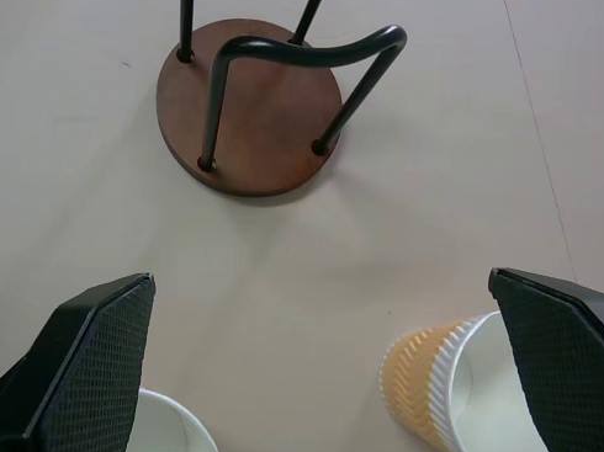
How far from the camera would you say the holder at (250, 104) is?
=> 27.4 centimetres or so.
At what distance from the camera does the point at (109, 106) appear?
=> I'd estimate 24.9 centimetres.
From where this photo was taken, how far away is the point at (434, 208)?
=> 29.2 centimetres, roughly.
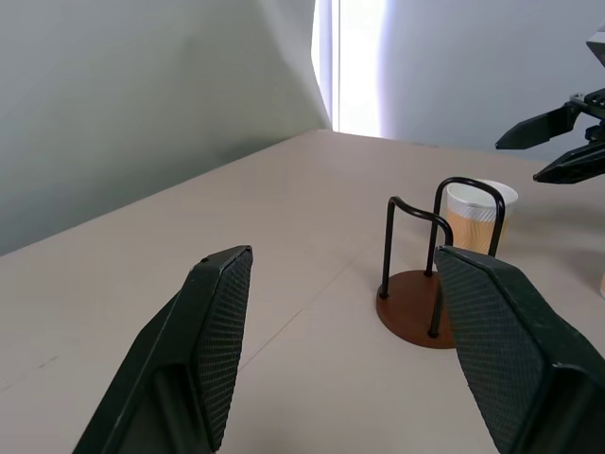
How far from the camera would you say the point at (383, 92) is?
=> 96.8 centimetres or so.
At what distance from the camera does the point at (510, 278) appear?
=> I'd estimate 7.4 centimetres.
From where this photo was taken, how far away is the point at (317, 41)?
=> 94.0 centimetres, roughly.
